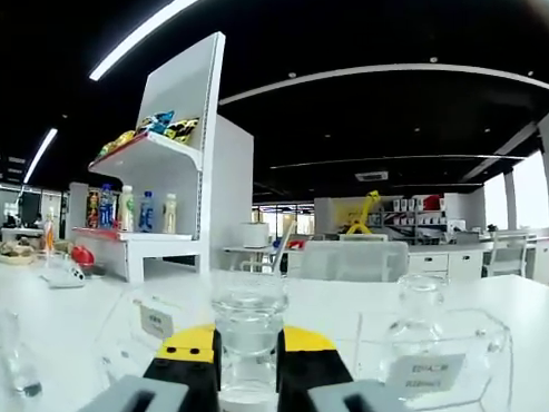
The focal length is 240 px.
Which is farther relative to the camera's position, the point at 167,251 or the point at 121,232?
the point at 167,251

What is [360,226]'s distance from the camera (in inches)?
91.11

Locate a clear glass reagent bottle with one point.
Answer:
(248, 324)

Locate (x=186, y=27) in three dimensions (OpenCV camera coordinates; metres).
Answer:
(-0.836, -1.843, 1.754)

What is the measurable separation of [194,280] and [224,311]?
2.581ft

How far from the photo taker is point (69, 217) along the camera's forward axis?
5326mm

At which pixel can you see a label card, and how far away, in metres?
(424, 372), 0.094 metres

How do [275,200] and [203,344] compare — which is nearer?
[203,344]

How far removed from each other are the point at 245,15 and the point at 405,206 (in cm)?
581.9

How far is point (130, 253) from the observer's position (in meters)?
0.64

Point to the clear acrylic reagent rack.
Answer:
[157,321]

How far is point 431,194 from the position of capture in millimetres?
5322

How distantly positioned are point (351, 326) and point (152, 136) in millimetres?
839

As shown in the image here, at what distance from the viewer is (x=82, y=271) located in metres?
0.57

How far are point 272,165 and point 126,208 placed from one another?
4736 mm

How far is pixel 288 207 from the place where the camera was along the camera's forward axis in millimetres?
5744

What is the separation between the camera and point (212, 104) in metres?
1.04

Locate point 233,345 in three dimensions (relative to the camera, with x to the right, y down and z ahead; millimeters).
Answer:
(-17, 63, 91)

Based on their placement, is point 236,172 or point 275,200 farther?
point 275,200

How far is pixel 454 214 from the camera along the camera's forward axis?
4.83 metres
